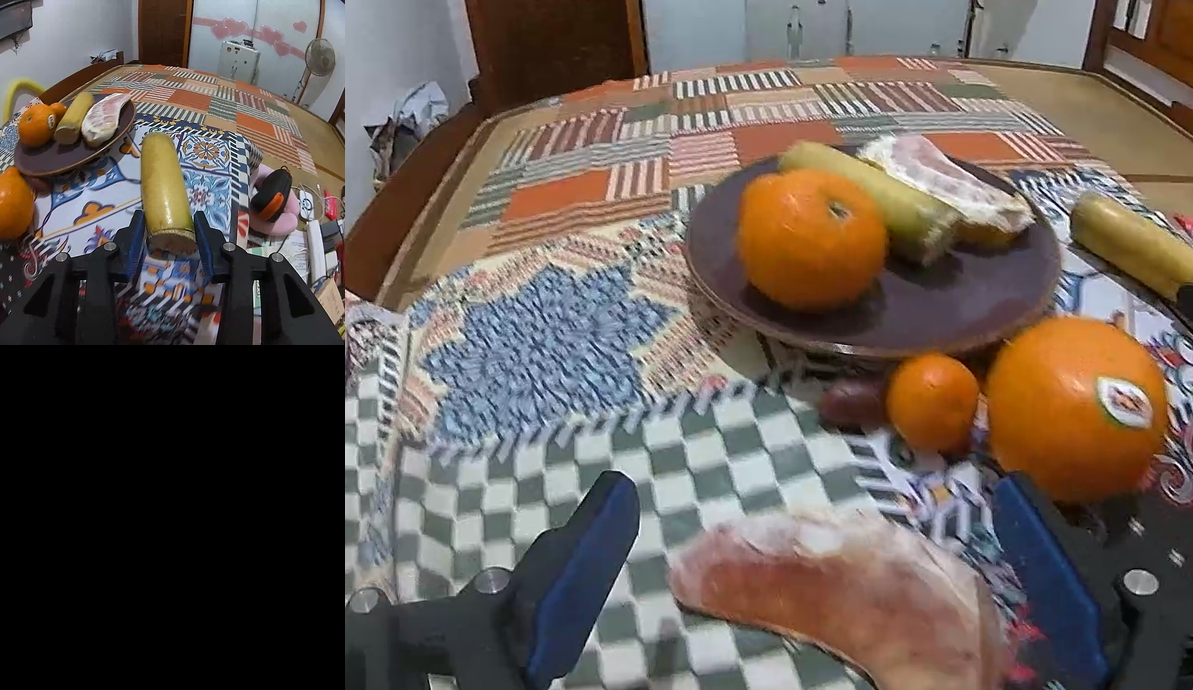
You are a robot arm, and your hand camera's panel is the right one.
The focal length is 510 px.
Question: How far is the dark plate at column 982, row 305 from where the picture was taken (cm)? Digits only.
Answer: 21.9

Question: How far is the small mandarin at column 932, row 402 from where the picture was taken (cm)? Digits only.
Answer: 16.4

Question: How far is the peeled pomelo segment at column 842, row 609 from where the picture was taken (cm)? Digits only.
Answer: 12.8

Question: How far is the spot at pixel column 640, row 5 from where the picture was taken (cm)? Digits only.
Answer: 161.1

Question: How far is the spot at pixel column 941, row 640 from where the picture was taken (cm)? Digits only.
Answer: 11.5

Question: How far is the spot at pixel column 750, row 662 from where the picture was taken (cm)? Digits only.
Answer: 13.1

